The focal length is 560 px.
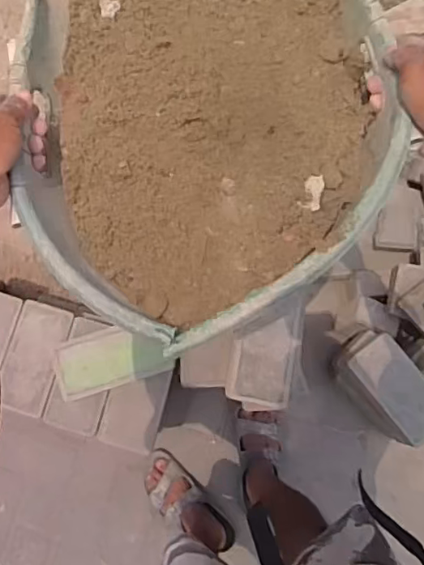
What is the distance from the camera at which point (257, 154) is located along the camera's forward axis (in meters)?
0.461

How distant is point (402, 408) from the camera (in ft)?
3.689

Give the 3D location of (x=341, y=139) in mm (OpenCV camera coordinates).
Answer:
(108, -121, 480)

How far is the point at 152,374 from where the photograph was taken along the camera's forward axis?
3.310ft

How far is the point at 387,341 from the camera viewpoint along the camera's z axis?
1.135 m

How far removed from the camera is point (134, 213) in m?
0.491

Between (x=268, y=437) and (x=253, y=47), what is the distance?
96.5 centimetres

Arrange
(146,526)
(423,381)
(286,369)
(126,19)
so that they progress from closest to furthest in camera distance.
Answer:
(126,19)
(286,369)
(423,381)
(146,526)

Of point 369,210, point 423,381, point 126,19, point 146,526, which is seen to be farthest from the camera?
point 146,526

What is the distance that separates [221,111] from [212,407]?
94.5 centimetres

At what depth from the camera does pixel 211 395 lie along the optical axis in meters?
1.297

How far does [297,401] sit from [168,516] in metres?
0.383

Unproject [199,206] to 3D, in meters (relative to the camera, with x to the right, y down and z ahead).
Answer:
(-0.012, -0.066, 0.482)

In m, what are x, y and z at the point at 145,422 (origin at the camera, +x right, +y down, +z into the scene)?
(-0.122, 0.251, 1.023)

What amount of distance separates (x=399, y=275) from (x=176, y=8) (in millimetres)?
845

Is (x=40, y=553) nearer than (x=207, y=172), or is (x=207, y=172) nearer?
(x=207, y=172)

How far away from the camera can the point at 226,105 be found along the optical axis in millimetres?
464

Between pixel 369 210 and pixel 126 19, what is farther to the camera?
pixel 126 19

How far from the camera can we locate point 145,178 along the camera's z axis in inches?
18.93

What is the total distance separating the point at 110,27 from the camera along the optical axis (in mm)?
499

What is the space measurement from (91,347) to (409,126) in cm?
68.4

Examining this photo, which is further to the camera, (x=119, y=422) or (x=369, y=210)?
(x=119, y=422)

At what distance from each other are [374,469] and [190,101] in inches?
43.23
